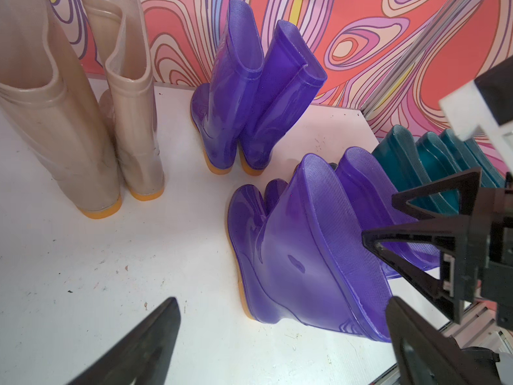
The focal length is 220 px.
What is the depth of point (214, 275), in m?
0.392
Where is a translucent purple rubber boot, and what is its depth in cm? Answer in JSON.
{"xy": [293, 78], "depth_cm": 34.6}
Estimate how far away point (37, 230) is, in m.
0.325
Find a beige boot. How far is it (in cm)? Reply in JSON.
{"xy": [113, 11], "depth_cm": 23.3}
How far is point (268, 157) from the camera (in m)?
0.500
